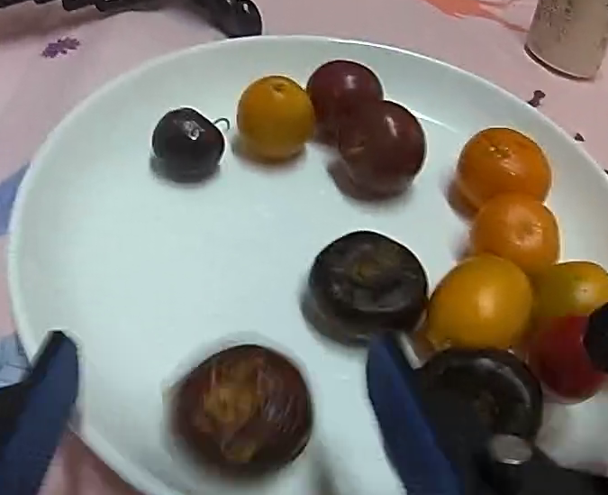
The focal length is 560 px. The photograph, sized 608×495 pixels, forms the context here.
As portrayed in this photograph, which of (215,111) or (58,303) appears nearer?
(58,303)

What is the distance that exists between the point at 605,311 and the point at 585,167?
142 millimetres

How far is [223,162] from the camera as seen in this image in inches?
9.80

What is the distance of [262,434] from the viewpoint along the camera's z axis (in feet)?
0.461

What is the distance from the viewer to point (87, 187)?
20.8 centimetres

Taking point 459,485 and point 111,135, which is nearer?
point 459,485

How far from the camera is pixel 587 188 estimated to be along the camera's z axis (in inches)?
9.48

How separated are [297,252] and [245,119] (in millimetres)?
63

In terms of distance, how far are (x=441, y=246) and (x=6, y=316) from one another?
17.7 centimetres

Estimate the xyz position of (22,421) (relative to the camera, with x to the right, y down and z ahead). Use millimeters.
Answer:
(-47, 31, 82)

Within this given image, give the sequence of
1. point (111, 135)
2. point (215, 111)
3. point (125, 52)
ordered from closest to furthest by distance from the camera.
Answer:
point (111, 135)
point (215, 111)
point (125, 52)

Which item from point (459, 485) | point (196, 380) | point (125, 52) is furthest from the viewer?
point (125, 52)

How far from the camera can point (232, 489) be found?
0.144 m

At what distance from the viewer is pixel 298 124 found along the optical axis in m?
0.240

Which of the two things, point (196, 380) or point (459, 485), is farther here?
point (196, 380)

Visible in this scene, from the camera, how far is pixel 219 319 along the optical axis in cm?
19.4

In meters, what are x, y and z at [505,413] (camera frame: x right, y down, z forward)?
(0.059, 0.048, 0.148)

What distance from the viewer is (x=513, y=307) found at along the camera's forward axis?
6.92 inches

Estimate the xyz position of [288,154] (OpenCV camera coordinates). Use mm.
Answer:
(-7, -42, 248)

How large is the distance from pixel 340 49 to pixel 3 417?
25.6 centimetres

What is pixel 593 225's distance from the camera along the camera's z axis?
0.233 meters

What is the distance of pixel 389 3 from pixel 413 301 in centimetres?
32.0

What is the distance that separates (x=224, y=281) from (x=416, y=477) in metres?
0.128
